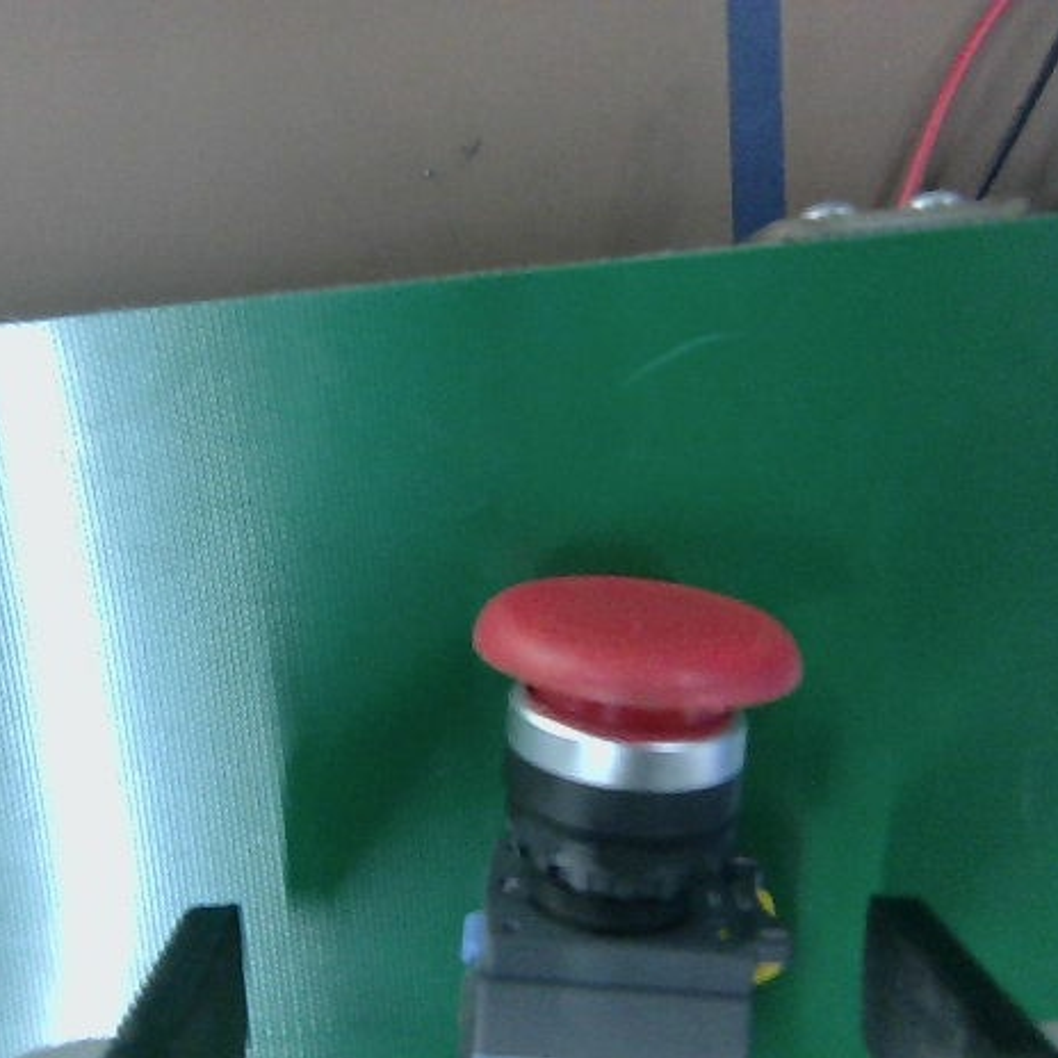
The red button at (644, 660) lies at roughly 5 inches from the camera.
